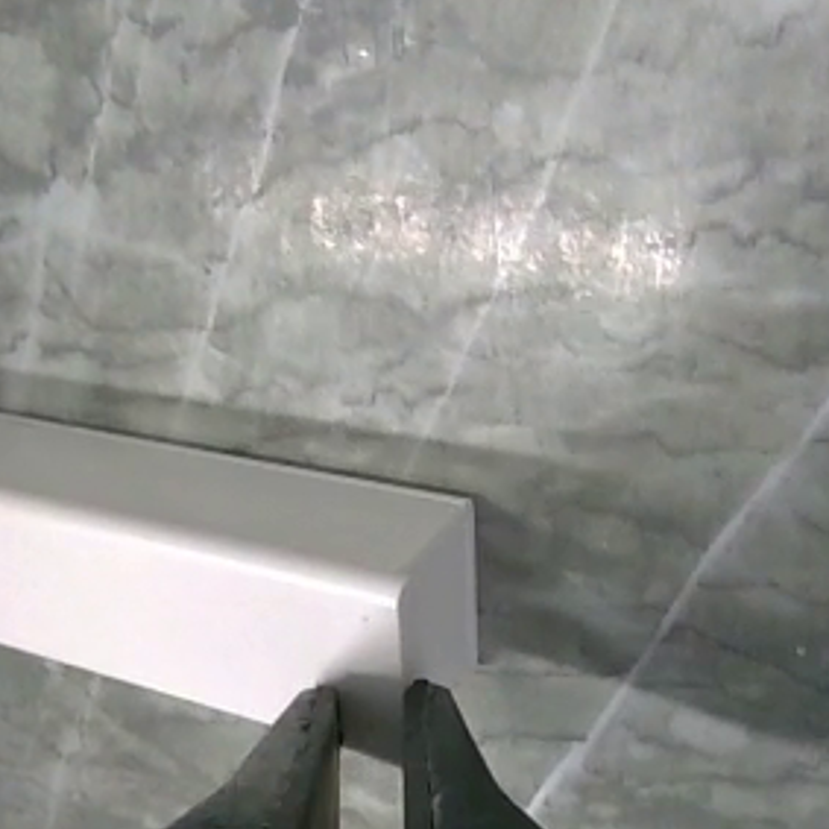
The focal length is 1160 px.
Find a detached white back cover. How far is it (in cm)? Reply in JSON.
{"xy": [227, 584], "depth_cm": 14.4}
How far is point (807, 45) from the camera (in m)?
0.109
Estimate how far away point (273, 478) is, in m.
0.158
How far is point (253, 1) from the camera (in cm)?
13.3
